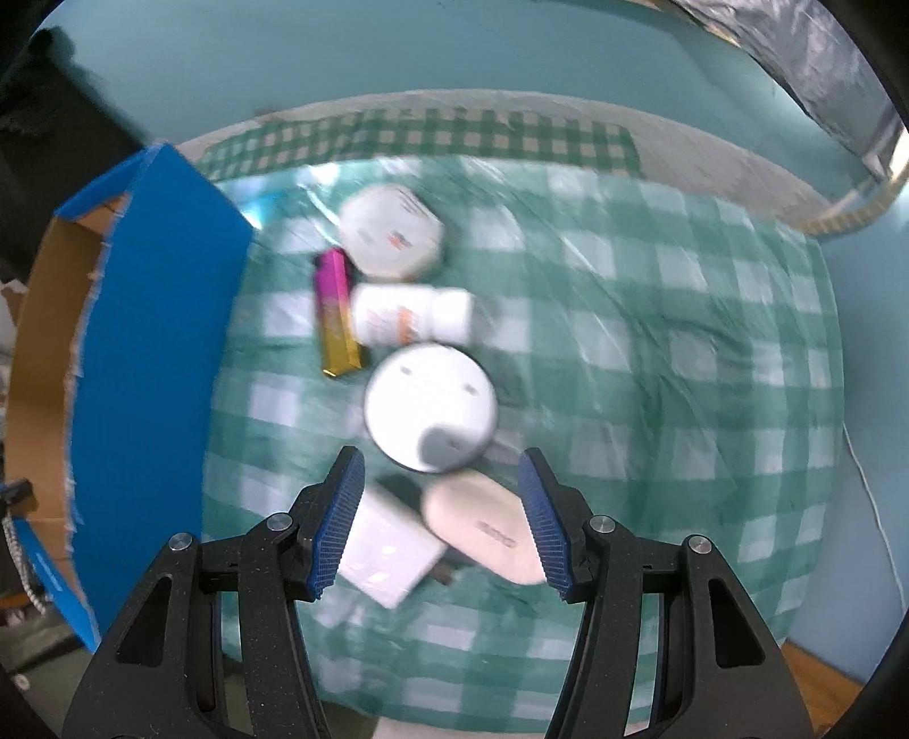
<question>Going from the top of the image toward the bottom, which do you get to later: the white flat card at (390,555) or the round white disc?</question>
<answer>The white flat card</answer>
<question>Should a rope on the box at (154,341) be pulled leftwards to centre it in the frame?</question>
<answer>No</answer>
